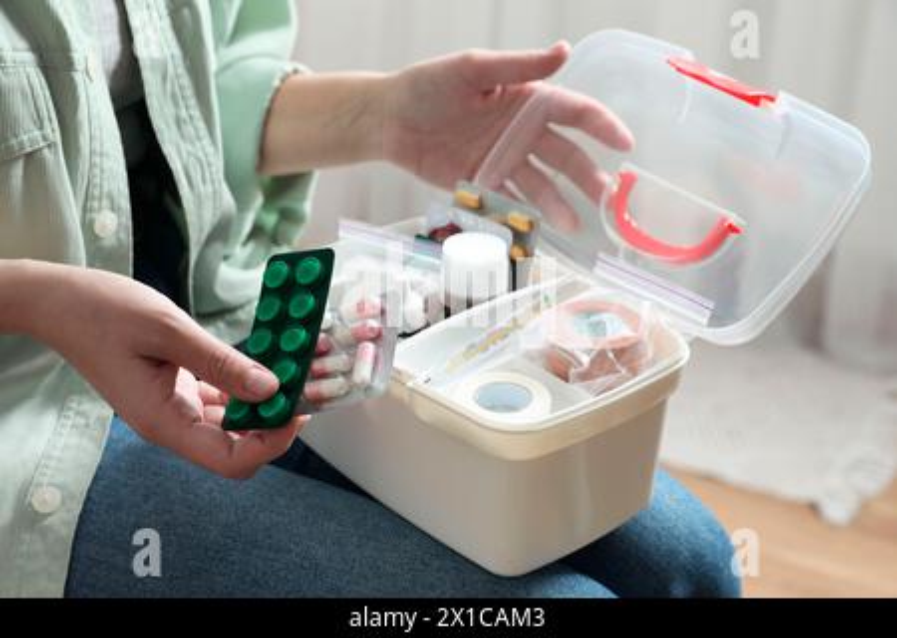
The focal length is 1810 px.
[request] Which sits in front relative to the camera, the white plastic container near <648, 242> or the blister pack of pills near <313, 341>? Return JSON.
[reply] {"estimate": "blister pack of pills"}
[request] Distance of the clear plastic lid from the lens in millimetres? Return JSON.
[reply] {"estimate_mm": 1196}
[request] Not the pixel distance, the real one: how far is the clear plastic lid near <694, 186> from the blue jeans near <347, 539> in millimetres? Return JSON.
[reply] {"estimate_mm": 346}
